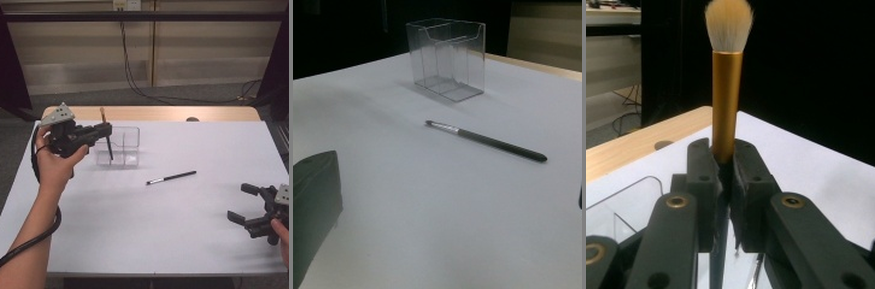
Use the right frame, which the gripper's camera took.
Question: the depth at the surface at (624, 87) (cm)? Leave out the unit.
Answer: 176.6

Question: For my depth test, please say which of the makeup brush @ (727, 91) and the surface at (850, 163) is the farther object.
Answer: surface at (850, 163)

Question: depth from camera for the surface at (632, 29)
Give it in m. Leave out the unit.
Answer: 1.140

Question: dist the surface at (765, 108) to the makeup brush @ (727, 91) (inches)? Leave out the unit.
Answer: 50.3

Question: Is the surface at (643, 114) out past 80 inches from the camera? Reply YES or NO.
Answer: NO

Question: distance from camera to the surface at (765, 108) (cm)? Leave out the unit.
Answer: 134.0

